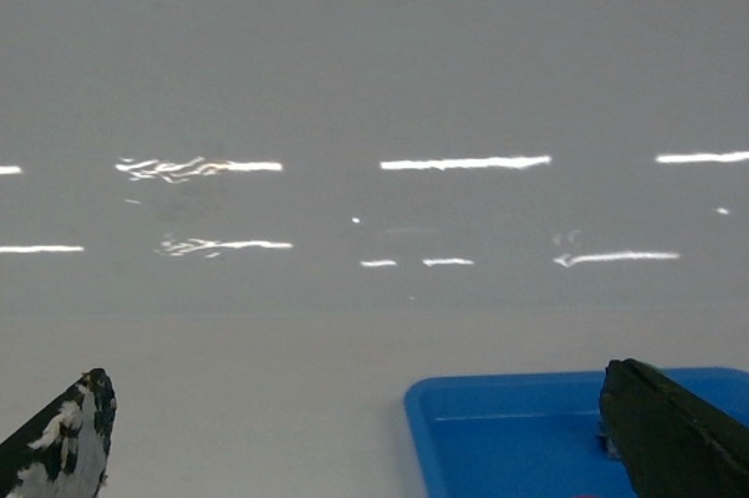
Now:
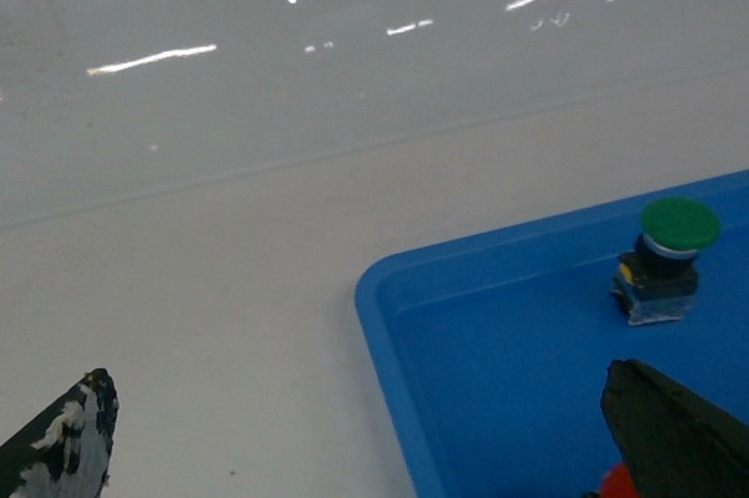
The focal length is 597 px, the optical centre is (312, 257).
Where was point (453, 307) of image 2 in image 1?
[476, 425]
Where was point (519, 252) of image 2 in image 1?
[530, 393]
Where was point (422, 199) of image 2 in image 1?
[460, 353]
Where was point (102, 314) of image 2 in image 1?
[208, 388]
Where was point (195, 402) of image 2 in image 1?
[273, 456]
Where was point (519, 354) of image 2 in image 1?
[523, 463]
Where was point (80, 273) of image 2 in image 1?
[193, 359]
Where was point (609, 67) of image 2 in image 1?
[613, 287]
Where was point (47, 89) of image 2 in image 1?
[201, 228]
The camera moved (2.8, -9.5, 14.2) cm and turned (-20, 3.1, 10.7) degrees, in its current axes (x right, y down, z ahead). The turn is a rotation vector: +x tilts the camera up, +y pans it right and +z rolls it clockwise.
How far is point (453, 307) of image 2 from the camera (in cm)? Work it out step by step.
In image 1: (476, 425)
Lens distortion: small
Corrected for the turn = (476, 425) rotated by (20, -3.1, -10.7) degrees = (446, 184)
Shift in y = 184 − 307 = -123 px
Pixels from centre = 184 − 257 = -73 px
Depth = (focal length × move down − pixels from centre × move ahead) ÷ shift = (597 × (-9.5) − (-73) × 14.2) ÷ (-123) = (-5671.5 − (-1036.6)) ÷ (-123) = -4634.9 ÷ (-123) = 37.7 cm
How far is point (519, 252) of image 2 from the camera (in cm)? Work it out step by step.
In image 1: (530, 393)
Lens distortion: small
Corrected for the turn = (530, 393) rotated by (20, -3.1, -10.7) degrees = (494, 144)
Shift in y = 144 − 252 = -108 px
Pixels from centre = 144 − 257 = -113 px
Depth = (focal length × move down − pixels from centre × move ahead) ÷ shift = (597 × (-9.5) − (-113) × 14.2) ÷ (-108) = (-5671.5 − (-1604.6)) ÷ (-108) = -4066.9 ÷ (-108) = 37.7 cm
